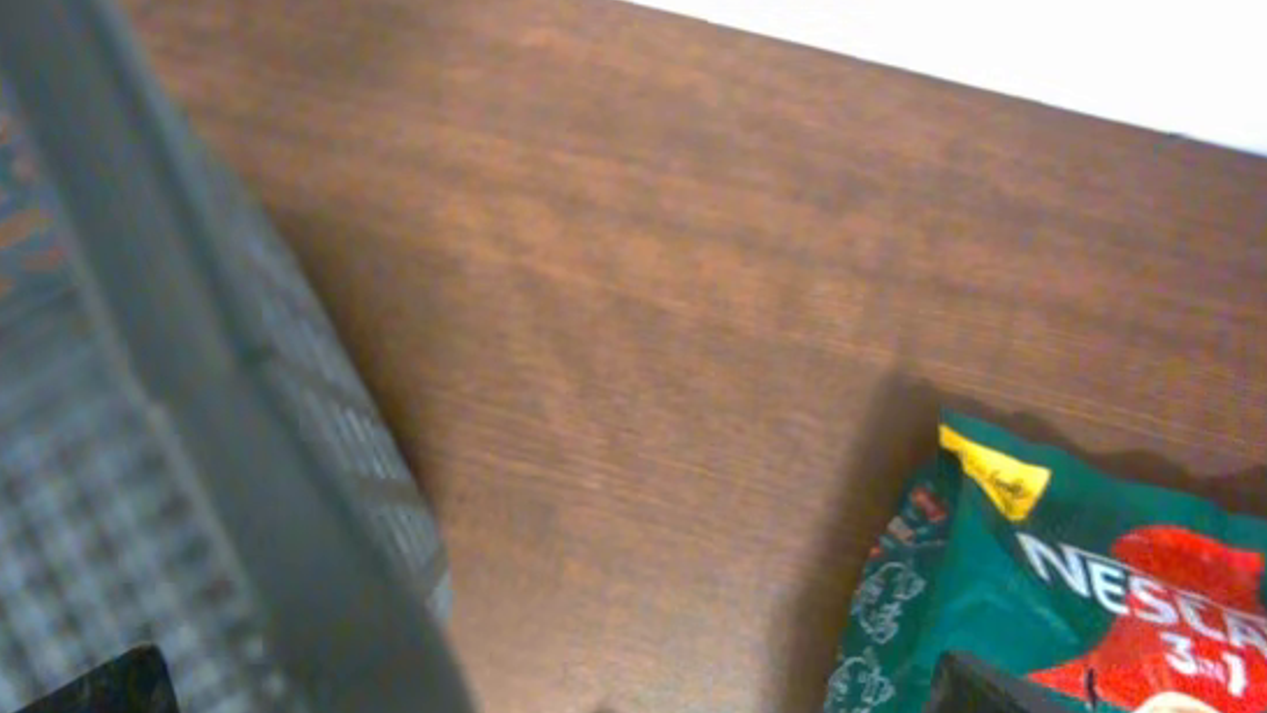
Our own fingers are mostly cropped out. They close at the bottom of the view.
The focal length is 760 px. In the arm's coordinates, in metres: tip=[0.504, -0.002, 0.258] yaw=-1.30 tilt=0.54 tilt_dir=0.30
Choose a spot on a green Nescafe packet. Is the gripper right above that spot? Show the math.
Green Nescafe packet: pixel (1070, 602)
Where the gripper would land: (563, 545)
Error right in the image ≈ 0.195 m
Error up in the image ≈ -0.016 m
Image right, in the arm's axes = (cos(yaw), sin(yaw)) = (cos(-1.30), sin(-1.30)) = (0.267, -0.964)
Image up, in the arm's axes = (-sin(yaw), cos(yaw)) = (0.964, 0.267)
Move = error right × image right + error up × image up = 0.195 × (0.267, -0.964) + (-0.016) × (0.964, 0.267) = (0.037, -0.192) m
New position = tip + move = (0.504, -0.002) + (0.037, -0.192) = (0.541, -0.194) m
Length of the move = √(0.037² + (-0.192)²) = 0.196 m
Lined up (within 0.02 m)? 0.196 ≥ 0.02, so no
